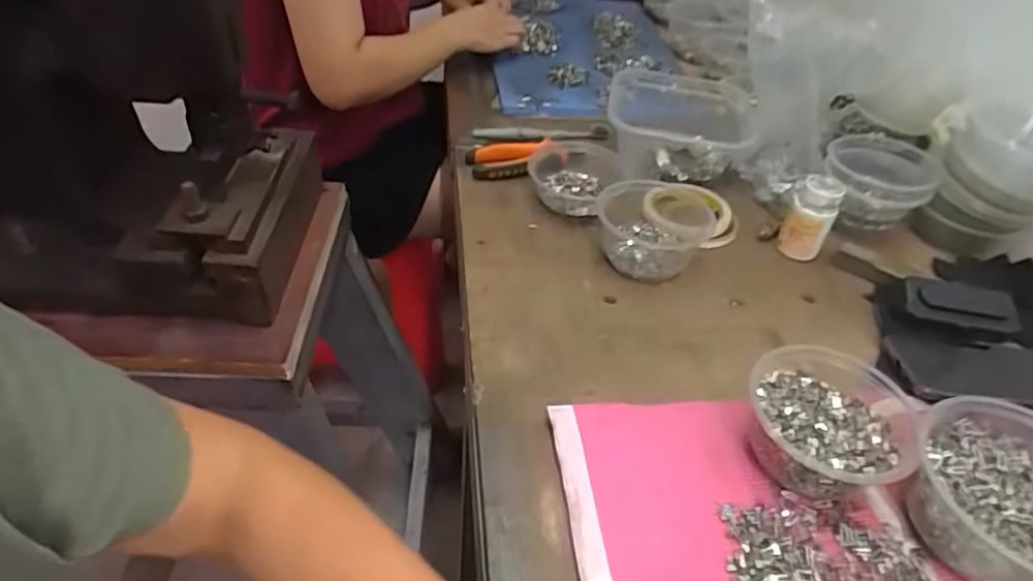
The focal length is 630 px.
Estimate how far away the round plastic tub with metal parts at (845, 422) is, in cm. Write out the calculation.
Edges: (747, 424), (921, 424)
True size ≈ 12.9 cm
Apparent size = 921 - 747 = 174 px
Distance from the camera = focal length * true size / apparent size = 630 * 12.9 / 174 = 46.7 cm
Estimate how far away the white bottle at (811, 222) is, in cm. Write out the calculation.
Edges: (824, 174), (793, 259)
True size ≈ 9.6 cm
Apparent size = sqrt((824 - 793)^2 + (259 - 174)^2) = 90 px
Distance from the camera = focal length * true size / apparent size = 630 * 9.6 / 90 = 67.2 cm
